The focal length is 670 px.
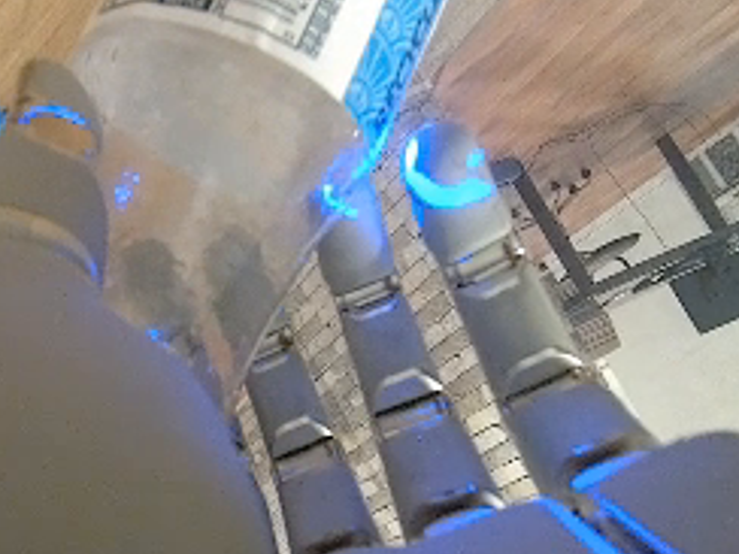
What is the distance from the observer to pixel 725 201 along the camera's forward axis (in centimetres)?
70.8

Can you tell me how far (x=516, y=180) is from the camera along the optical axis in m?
0.726

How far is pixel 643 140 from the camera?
715 millimetres

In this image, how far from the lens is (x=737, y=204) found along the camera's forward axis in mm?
707

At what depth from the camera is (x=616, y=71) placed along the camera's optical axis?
716mm

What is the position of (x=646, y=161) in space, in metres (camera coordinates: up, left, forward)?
(0.086, -0.228, 0.715)

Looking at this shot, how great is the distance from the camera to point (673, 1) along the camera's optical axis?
0.704 m

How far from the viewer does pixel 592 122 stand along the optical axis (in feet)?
2.369

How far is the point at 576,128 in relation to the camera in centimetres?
72.4

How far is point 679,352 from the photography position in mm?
714
